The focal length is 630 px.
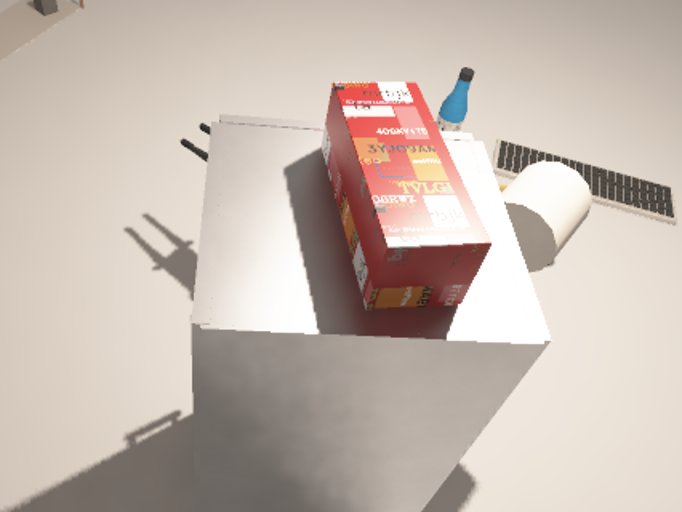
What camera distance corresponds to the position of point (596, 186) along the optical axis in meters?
1.562

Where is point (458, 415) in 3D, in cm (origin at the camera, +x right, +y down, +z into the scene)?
(10.2, 14.0, 55.7)

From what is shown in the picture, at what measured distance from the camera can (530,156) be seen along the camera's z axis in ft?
5.260

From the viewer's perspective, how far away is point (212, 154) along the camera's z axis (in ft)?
1.830

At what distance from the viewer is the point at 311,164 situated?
1.876 ft

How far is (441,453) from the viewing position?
616 mm

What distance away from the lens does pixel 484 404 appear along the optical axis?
1.784ft

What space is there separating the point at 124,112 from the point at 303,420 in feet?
3.850

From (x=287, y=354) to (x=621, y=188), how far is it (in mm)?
1340

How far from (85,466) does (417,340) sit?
68.6 centimetres

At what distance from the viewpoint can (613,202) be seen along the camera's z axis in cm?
153.7

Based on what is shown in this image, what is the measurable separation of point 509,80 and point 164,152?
1028 mm

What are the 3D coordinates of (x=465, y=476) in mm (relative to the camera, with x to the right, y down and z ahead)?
(198, 354, 1023)

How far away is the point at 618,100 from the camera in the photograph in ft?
6.168
